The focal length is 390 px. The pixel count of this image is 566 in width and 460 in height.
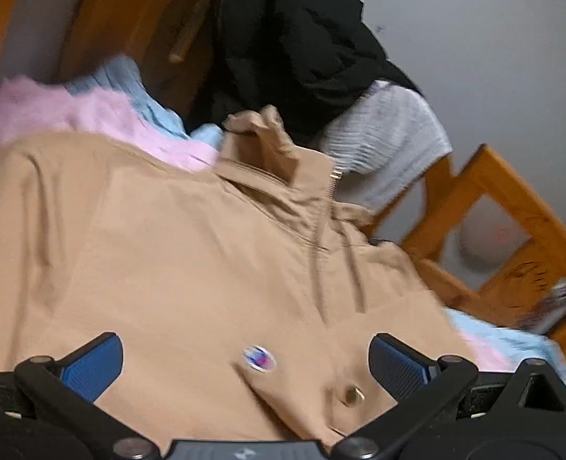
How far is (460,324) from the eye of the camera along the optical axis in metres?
0.570

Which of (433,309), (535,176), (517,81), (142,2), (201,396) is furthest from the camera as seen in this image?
(535,176)

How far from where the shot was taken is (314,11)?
2.234 ft

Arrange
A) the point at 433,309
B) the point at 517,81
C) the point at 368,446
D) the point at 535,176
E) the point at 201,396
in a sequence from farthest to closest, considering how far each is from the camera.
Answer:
1. the point at 535,176
2. the point at 517,81
3. the point at 433,309
4. the point at 201,396
5. the point at 368,446

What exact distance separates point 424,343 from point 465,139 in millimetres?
1940

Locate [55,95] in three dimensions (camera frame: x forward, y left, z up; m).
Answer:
(0.336, 0.234, 0.144)

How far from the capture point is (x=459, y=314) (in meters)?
0.599

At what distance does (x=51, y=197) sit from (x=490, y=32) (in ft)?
7.403

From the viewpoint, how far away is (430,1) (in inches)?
66.72

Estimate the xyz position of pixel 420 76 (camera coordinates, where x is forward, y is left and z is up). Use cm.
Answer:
(192.0, -77.0, 83.8)

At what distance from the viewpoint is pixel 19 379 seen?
72mm

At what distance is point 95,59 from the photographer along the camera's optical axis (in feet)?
1.392

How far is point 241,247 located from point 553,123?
2.404 m

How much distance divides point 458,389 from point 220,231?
28.3 cm

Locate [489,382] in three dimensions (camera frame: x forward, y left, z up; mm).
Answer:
(86, -56, -39)

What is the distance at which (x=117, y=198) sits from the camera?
0.281 m

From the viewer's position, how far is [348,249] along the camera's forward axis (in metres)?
0.464

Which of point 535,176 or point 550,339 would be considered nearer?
point 550,339

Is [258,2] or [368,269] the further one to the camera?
[258,2]

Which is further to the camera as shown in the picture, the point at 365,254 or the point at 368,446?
the point at 365,254

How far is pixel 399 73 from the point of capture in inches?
33.64

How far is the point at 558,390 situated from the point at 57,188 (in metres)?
0.297

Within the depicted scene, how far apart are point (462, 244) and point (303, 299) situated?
228.2cm
